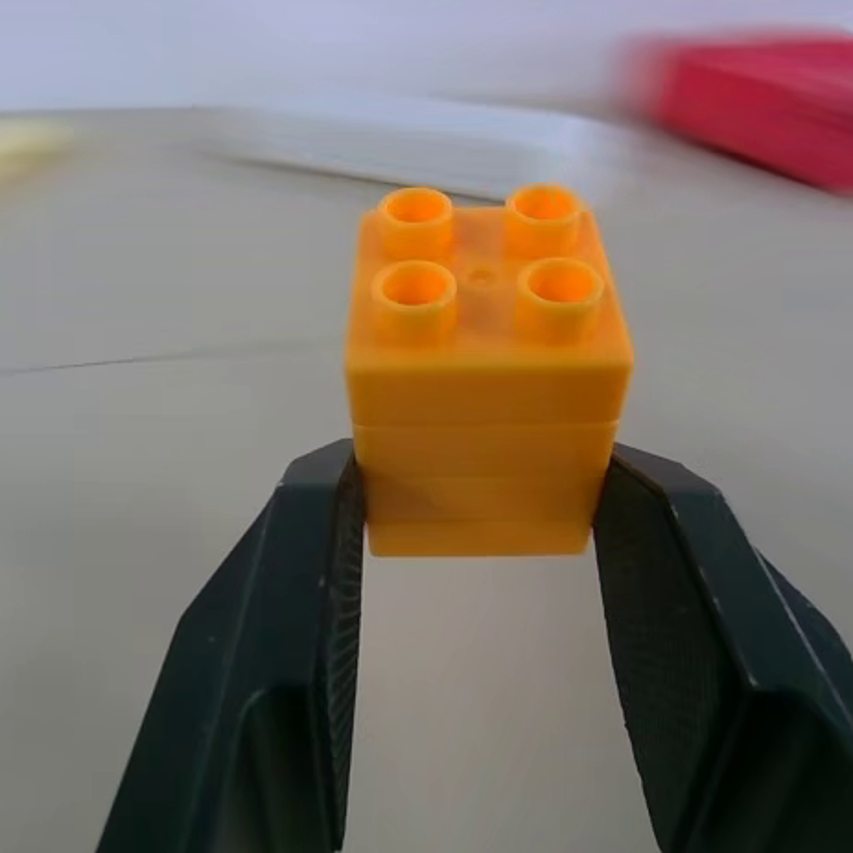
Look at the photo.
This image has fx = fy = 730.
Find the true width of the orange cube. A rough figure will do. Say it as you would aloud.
Three centimetres

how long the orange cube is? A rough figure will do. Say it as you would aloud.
Five centimetres

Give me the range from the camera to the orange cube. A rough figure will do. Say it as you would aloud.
Eight centimetres

